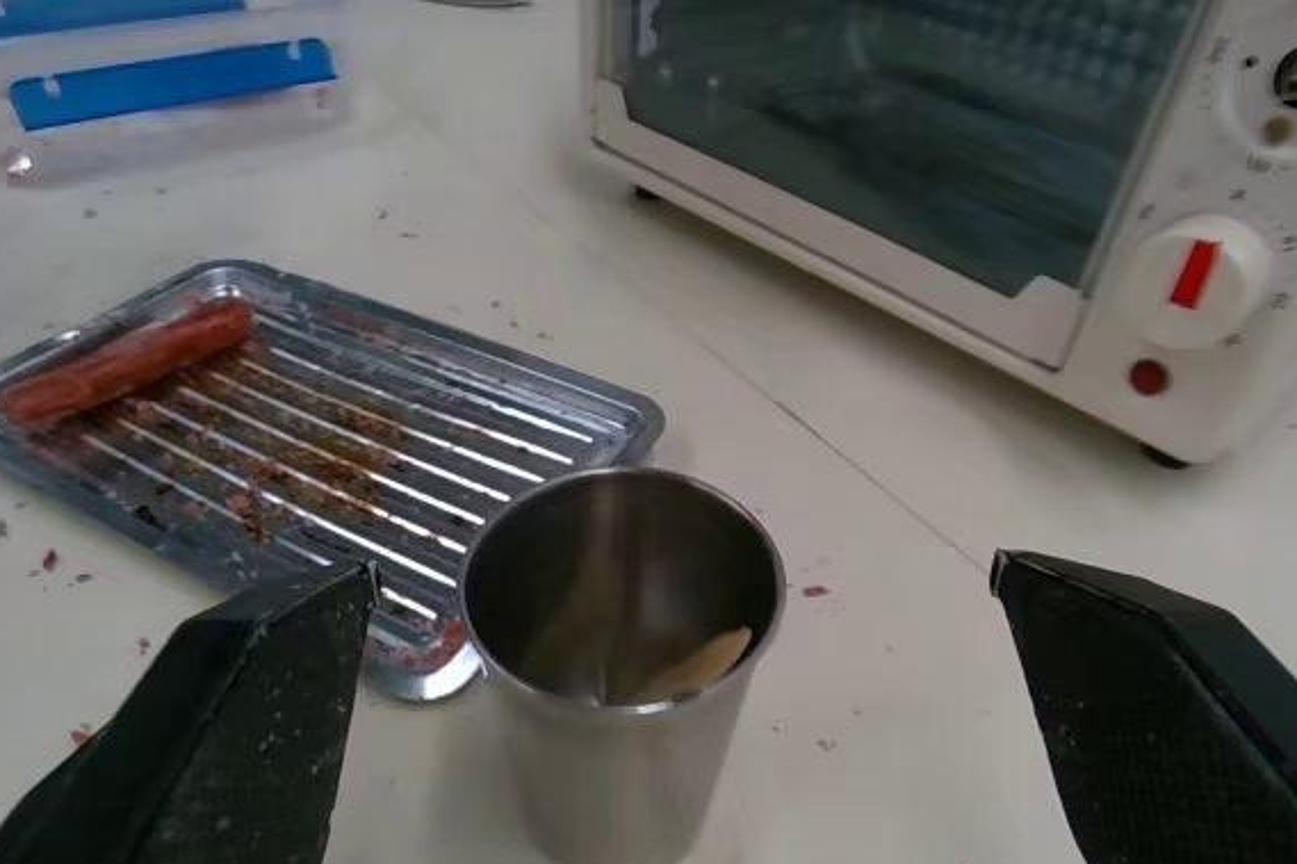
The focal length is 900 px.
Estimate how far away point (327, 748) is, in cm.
8.8
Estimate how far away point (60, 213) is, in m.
0.469
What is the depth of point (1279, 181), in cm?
24.8
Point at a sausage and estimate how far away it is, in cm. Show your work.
Pixel: (144, 356)
Edge pixels: (4, 418), (251, 311)
Apparent span = √((251 − 4)² + (418 − 311)²) = 269 px
True span ≈ 9.4 cm
Depth = focal length × true span / apparent span = 900 × 9.4 / 269 = 31.4 cm
